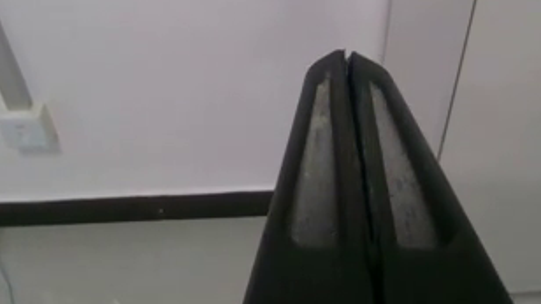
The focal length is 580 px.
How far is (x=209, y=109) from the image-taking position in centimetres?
86.0

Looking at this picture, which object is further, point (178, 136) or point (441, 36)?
point (178, 136)

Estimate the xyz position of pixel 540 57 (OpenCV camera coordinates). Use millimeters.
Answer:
(234, -82, 483)

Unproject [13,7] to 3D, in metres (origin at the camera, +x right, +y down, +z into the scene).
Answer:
(-0.321, -0.180, 0.721)

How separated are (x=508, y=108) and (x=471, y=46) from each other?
94 mm

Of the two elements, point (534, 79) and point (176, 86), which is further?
point (176, 86)

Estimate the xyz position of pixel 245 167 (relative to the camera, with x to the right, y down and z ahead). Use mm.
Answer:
(-40, 24, 959)

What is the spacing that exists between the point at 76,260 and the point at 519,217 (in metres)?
0.703

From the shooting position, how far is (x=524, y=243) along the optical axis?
71.6 centimetres

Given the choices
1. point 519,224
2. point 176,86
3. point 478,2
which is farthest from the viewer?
point 176,86

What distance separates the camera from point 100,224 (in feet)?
3.402

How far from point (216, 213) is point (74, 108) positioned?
315mm

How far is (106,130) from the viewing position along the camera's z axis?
2.895 ft

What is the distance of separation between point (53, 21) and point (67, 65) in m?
0.072

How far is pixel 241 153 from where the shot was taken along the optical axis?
0.936 m

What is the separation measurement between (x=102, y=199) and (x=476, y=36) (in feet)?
2.356

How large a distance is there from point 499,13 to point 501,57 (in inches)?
1.88

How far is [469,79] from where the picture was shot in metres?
0.495

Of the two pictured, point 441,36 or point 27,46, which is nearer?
point 441,36

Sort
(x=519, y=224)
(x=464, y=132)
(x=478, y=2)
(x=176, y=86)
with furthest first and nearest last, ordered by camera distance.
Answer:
(x=176, y=86), (x=519, y=224), (x=464, y=132), (x=478, y=2)

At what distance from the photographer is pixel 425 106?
0.591 m

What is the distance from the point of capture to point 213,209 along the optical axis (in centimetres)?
102.3

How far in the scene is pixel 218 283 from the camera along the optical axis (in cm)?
96.7
